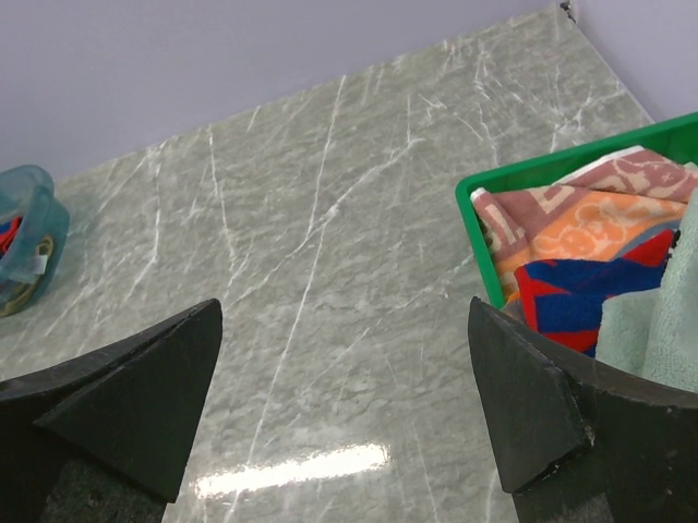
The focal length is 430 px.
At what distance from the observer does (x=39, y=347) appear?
56.8 cm

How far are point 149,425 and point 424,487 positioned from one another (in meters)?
0.304

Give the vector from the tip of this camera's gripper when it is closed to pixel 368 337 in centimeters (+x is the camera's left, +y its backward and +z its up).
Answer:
(-1.6, -28.1, -5.9)

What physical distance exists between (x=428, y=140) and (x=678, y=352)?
14.89 inches

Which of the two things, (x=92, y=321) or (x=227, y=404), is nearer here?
(x=227, y=404)

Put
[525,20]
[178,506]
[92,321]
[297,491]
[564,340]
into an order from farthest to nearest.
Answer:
[525,20], [92,321], [178,506], [297,491], [564,340]

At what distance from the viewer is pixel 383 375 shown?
405mm

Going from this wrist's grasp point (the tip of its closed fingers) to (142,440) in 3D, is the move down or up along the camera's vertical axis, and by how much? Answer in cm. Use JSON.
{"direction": "down", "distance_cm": 2.3}

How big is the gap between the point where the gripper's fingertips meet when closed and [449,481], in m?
0.264

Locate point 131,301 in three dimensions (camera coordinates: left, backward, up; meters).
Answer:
(0.296, -0.559, -0.055)

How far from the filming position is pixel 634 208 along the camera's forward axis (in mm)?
375

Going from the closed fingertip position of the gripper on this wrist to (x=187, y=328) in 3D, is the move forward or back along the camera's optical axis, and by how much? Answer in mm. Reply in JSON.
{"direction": "back", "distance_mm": 29}

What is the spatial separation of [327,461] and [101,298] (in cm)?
40.0

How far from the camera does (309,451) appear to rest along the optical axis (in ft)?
1.277

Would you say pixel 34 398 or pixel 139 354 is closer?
pixel 34 398

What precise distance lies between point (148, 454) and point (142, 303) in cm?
50.6

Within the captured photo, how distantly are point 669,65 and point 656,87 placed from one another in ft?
0.103

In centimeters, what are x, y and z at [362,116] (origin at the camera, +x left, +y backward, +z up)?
(-0.8, -61.0, 20.5)

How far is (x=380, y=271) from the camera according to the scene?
0.466 meters

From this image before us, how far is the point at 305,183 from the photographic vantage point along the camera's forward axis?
57.3 cm

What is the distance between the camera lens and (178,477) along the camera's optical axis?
0.116m

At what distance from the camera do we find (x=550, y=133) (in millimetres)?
494

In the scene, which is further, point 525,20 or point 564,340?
point 525,20

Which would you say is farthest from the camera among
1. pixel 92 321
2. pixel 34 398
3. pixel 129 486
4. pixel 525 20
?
pixel 525 20

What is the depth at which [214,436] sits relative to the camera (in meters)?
0.425

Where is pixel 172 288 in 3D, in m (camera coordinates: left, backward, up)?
(0.237, -0.548, -0.037)

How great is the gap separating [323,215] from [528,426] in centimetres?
45.6
